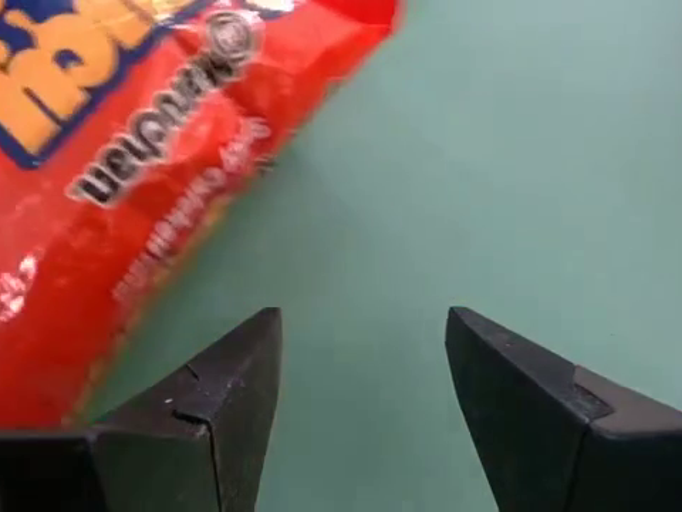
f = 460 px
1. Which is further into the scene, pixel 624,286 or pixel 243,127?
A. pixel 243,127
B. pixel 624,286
B. pixel 624,286
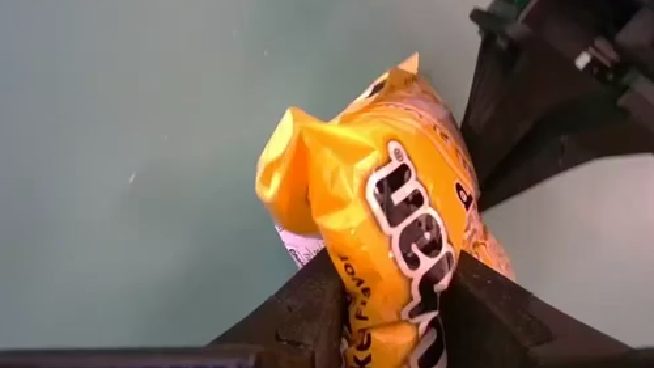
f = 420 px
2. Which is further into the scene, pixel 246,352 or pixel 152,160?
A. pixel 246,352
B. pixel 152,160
B. pixel 152,160
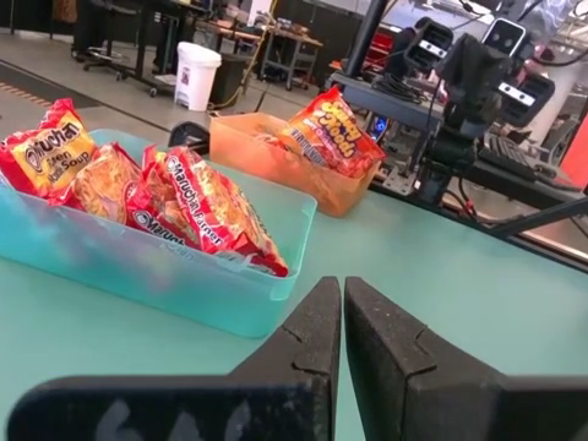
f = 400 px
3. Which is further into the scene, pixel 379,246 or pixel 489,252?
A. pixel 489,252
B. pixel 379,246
A. pixel 489,252
